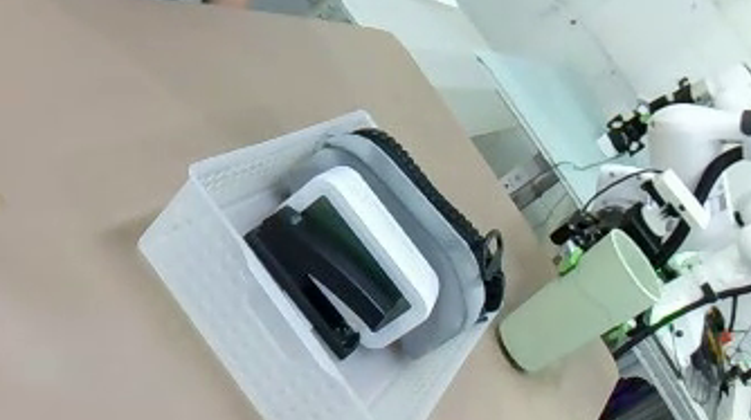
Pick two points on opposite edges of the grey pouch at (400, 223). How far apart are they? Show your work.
Real size ≈ 18.3 cm
Edge pixels: (338, 136), (473, 324)
Apparent size = sqrt((473 - 338)^2 + (324 - 136)^2) = 231 px
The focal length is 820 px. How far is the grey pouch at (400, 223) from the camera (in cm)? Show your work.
Depth = focal length * real size / apparent size = 820 * 18.3 / 231 = 65.0 cm
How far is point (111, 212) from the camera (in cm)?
52.2
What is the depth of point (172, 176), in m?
0.590
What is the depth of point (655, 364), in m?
1.782
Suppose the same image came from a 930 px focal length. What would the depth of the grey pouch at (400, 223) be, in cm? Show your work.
Depth = focal length * real size / apparent size = 930 * 18.3 / 231 = 73.7 cm
